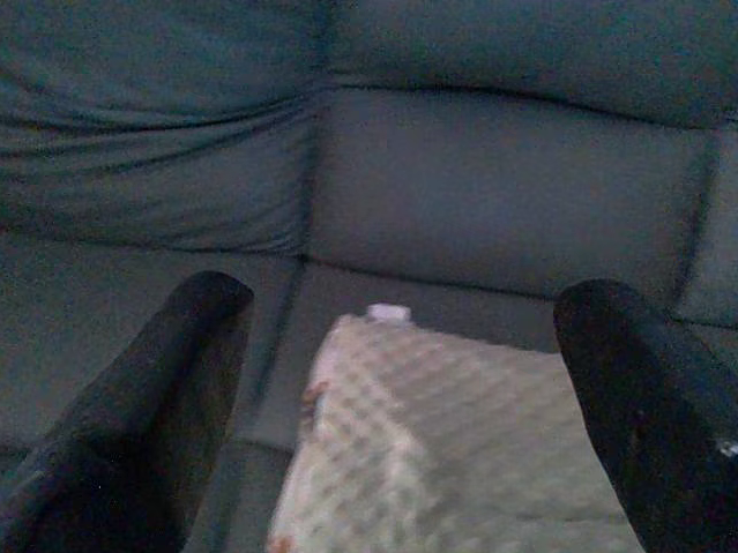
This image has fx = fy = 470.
[INFO] depth order the pillow at pixel (461, 450) vs pixel (675, 213) - farther: pixel (675, 213)
[INFO] depth order pixel (641, 351) vs pixel (310, 292) - farther: pixel (310, 292)
[INFO] depth order pixel (46, 253) vs pixel (699, 404) - farther: pixel (46, 253)
[INFO] pixel (10, 236) observed depth (meters): 0.573
[INFO] pixel (183, 218) depth from viewpoint (meters): 0.584
[INFO] pixel (10, 236) to the pillow at pixel (461, 450) dist (meters): 0.583
